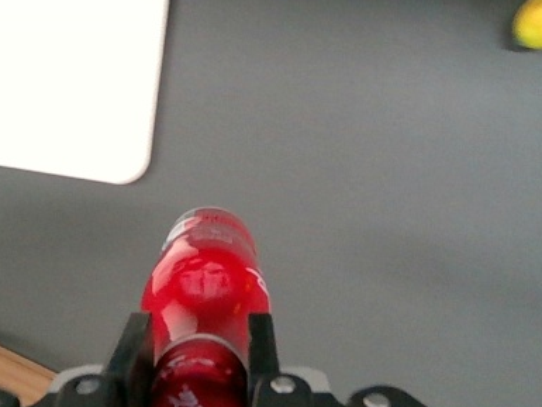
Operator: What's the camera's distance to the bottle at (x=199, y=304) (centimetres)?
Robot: I'd say 17.7 cm.
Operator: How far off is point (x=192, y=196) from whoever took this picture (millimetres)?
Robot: Around 585 mm.
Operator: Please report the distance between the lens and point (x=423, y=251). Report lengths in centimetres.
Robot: I'd say 60.7 cm.
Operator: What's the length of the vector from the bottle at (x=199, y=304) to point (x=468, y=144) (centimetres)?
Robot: That's roughly 47.5 cm.
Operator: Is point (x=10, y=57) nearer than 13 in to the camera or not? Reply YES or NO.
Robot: NO.
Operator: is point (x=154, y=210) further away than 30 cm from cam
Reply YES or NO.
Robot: YES.
